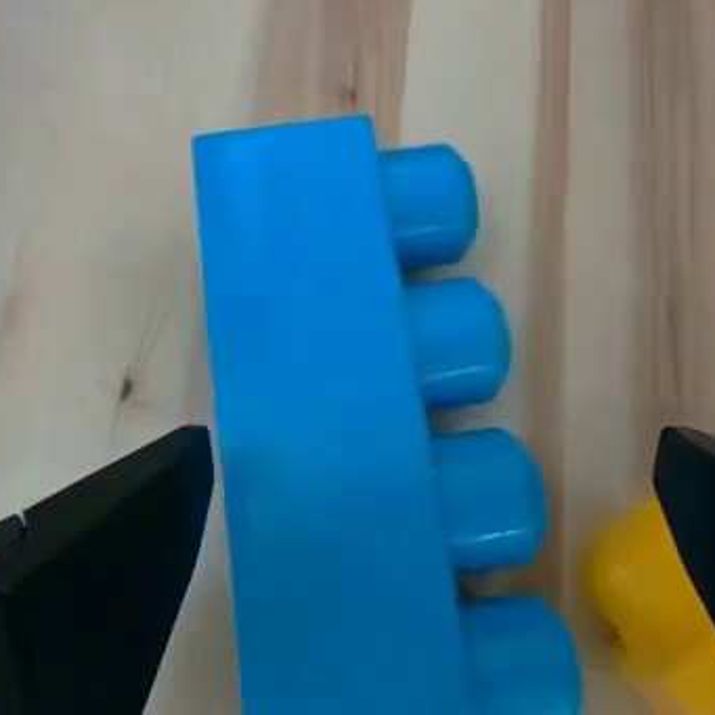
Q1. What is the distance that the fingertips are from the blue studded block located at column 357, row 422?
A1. About 22 millimetres straight-line.

